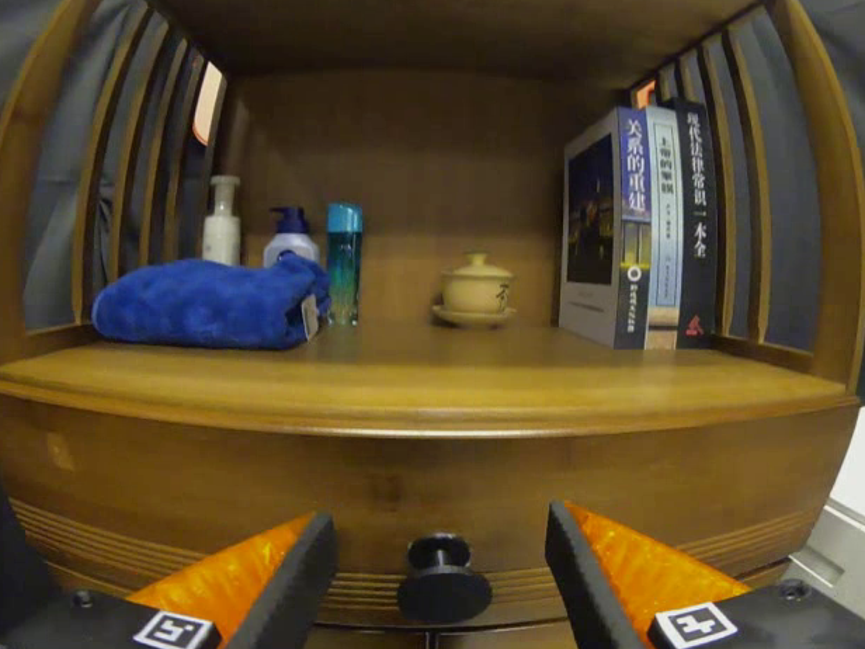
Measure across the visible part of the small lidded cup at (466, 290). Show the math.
Physical size ≈ 7.5 cm
Edges: (439, 289), (509, 292)
Apparent size = √((509 − 439)² + (292 − 289)²) = 70 px
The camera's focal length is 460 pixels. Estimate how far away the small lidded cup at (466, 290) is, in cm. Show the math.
Distance = focal length × physical size ÷ apparent size = 460 × 7.5 ÷ 70 = 49.3 cm
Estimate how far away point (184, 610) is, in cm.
7.8
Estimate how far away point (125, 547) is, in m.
0.204
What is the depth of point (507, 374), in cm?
29.1
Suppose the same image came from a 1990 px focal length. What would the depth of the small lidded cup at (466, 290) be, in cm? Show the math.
Distance = focal length × physical size ÷ apparent size = 1990 × 7.5 ÷ 70 = 213.2 cm
